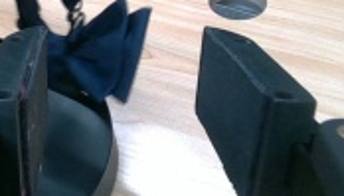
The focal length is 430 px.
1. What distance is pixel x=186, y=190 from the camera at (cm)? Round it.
29
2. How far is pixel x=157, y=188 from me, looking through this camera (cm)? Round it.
29
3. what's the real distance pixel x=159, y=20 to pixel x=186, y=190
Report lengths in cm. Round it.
16
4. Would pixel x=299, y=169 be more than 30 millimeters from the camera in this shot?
yes
